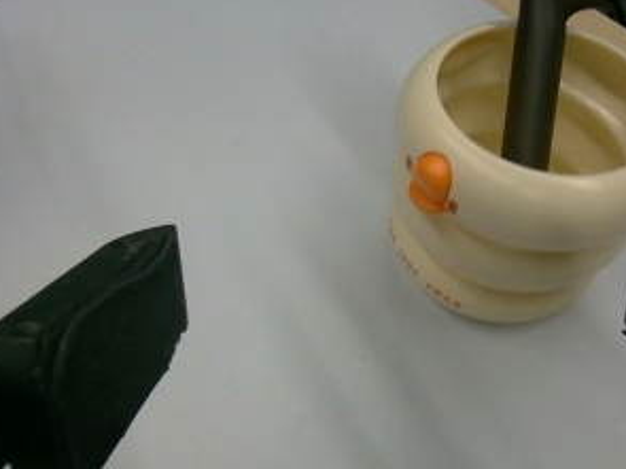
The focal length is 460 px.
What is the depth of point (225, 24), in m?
0.347
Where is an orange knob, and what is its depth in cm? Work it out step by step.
Position in the image: (431, 170)
Edge pixels: (430, 153), (430, 211)
Size in the image = 211 − 153 = 58 px
Actual size ≈ 2.0 cm
Depth = focal length × actual size / size in the image = 460 × 2.0 / 58 = 15.9 cm
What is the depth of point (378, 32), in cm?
34.2
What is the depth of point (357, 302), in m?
0.221
